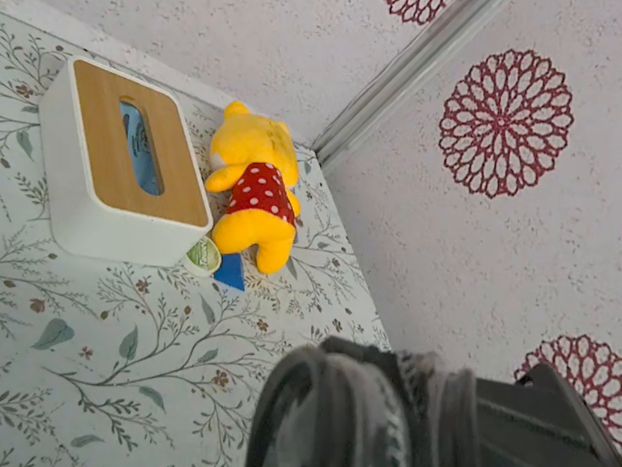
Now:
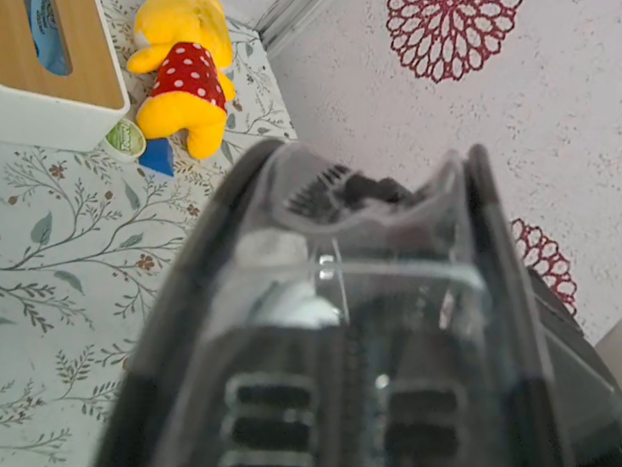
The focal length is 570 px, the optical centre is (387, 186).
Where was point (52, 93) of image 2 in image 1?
[148, 212]
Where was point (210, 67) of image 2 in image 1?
[281, 185]
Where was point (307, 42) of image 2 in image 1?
[360, 160]
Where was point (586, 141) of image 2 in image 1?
out of view
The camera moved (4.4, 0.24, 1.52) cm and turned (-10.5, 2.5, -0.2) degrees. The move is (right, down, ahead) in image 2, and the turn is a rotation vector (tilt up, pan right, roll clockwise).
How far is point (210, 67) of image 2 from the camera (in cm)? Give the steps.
Same point in image 1: (281, 185)
Lens distortion: small, but non-square pixels can throw off triangulation
Estimated depth ≈ 63.5 cm
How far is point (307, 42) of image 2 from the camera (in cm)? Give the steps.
Same point in image 1: (360, 160)
Lens distortion: small, but non-square pixels can throw off triangulation
Estimated depth ≈ 92.3 cm
